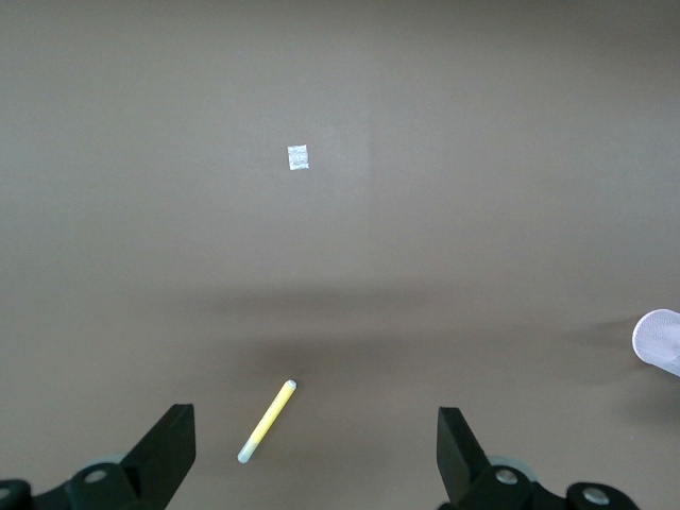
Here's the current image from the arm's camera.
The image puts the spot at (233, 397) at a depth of 556 millimetres.
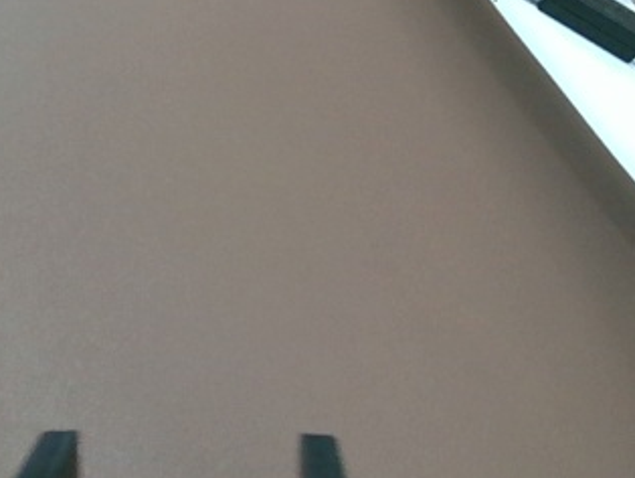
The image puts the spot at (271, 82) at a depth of 488 millimetres.
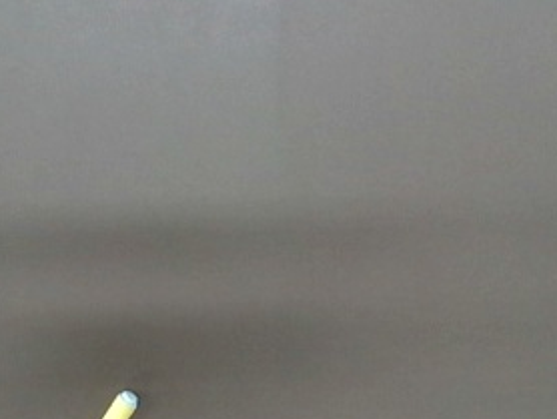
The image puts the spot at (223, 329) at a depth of 558 millimetres.
